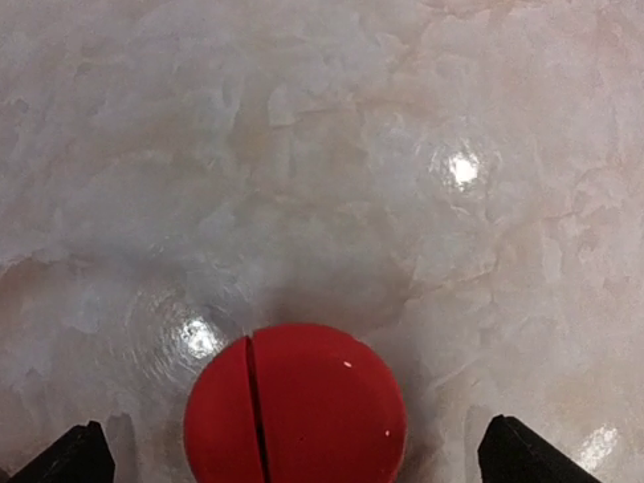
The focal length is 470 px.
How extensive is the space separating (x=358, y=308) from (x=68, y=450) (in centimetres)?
7.7

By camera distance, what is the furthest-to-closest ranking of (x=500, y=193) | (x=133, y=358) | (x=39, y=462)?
(x=500, y=193) → (x=133, y=358) → (x=39, y=462)

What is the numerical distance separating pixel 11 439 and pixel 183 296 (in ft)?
0.215

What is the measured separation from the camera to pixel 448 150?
0.432ft

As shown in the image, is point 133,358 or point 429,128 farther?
point 429,128

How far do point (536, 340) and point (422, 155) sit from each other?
0.062m

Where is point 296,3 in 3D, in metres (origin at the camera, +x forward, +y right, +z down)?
(0.138, -0.007, -0.077)

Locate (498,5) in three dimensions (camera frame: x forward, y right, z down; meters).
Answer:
(0.148, 0.066, -0.084)

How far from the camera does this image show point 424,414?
0.115 meters

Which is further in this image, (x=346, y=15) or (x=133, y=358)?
(x=346, y=15)

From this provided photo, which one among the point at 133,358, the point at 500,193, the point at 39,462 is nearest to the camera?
the point at 39,462

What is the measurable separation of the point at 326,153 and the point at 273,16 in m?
0.050

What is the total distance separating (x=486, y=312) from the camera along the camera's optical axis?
12.3cm

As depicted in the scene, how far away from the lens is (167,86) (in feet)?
0.416

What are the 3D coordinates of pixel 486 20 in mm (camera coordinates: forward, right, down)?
(145, 59, -76)

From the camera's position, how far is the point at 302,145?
5.01 inches

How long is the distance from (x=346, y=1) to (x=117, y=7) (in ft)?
0.251

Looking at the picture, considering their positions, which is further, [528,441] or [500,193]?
[500,193]

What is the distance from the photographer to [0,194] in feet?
0.375

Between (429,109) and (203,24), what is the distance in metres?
0.075

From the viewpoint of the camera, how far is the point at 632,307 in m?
0.128

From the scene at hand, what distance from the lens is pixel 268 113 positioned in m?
0.128

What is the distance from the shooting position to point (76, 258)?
0.373 ft
